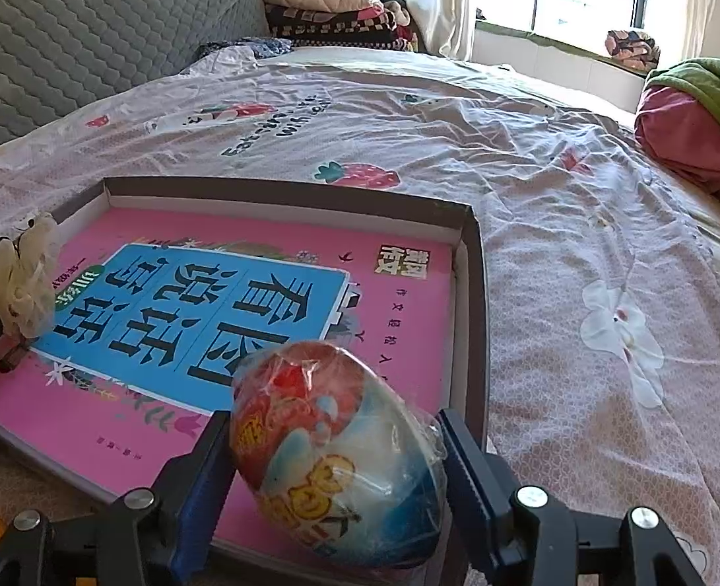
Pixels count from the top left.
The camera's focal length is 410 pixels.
1. nearer the camera? the spot at column 184, row 354 or the spot at column 167, row 474
the spot at column 167, row 474
2. Which of the spot at column 528, row 470 and the spot at column 634, row 339 is the camera farther from?
the spot at column 634, row 339
3. Distance of the spot at column 633, row 531 from the lens? Round it.
6 centimeters
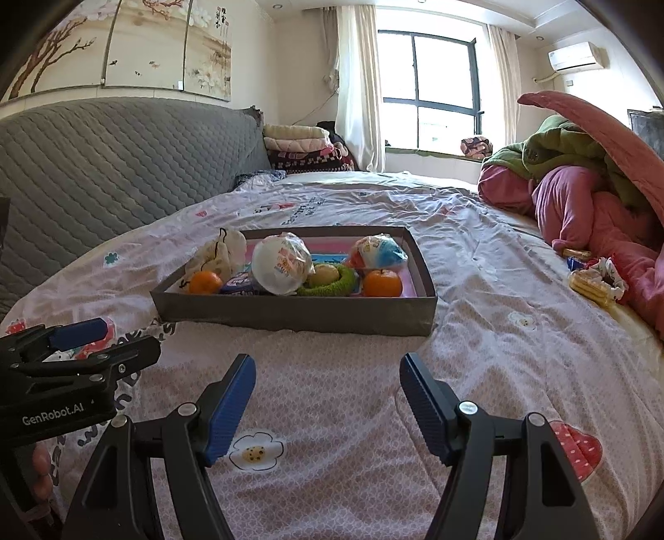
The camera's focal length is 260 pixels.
4. nearer the camera? the spot at column 223, row 151 or the spot at column 287, row 162
the spot at column 223, row 151
5. Which of the spot at column 440, row 483 and the spot at column 342, row 325 is the camera farther from?
the spot at column 342, row 325
6. Distance of the spot at column 301, row 112 from the lens? Round it.
231 centimeters
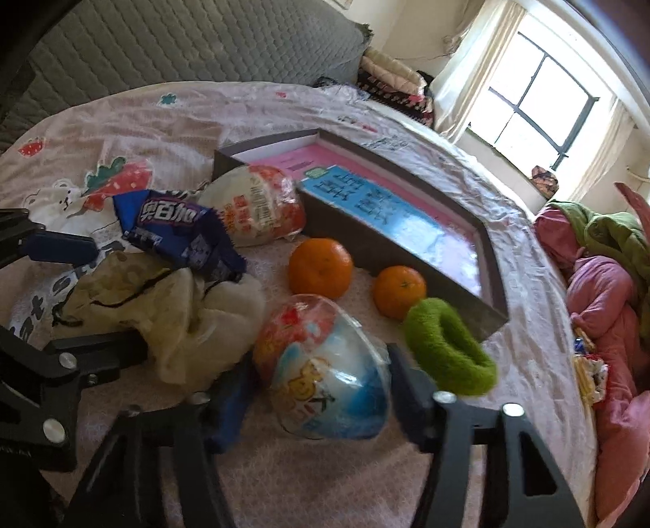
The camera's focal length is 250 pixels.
7. nearer the camera? the spot at column 527, row 297 or the spot at column 370, row 101
the spot at column 527, row 297
8. Which of the spot at column 534, row 271 and the spot at column 196, row 387 is the camera farther from?
the spot at column 534, row 271
9. Distance of the spot at column 330, row 244 from the lens? Round it.
15 centimeters
